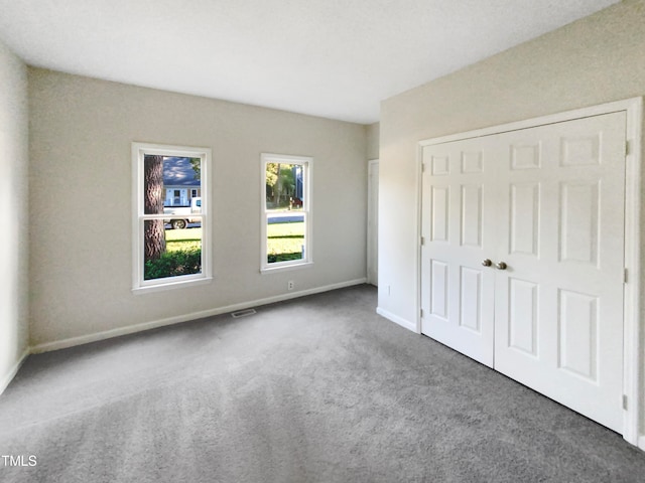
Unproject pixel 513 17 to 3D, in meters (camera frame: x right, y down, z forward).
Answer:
(1.31, -1.54, 2.06)

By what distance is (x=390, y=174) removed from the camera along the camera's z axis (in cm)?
370

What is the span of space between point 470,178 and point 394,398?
6.68 ft

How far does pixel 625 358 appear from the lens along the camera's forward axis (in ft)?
6.17

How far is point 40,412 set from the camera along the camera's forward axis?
6.93 ft

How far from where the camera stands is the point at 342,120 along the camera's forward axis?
4863 millimetres

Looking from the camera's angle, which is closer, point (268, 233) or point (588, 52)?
point (588, 52)

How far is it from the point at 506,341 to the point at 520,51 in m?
2.37

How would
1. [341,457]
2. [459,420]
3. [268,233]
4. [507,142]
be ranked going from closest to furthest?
1. [341,457]
2. [459,420]
3. [507,142]
4. [268,233]

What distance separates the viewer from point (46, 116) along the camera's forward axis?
114 inches

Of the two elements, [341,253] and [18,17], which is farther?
[341,253]

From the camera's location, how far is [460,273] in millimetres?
2938

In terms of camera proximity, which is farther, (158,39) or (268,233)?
(268,233)

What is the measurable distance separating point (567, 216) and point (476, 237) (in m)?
0.74

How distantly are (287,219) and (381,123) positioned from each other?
1.90m

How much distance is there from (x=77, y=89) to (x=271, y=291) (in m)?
3.17

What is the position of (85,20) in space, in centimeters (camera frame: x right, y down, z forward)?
(-170, -158, 215)

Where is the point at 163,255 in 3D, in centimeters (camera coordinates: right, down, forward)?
(-197, 17, 372)

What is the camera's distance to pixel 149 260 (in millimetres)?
3623

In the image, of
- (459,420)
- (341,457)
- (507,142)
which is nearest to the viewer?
(341,457)

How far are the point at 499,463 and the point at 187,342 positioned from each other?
9.36 ft

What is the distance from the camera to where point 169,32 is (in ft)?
7.50

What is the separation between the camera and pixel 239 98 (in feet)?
12.3
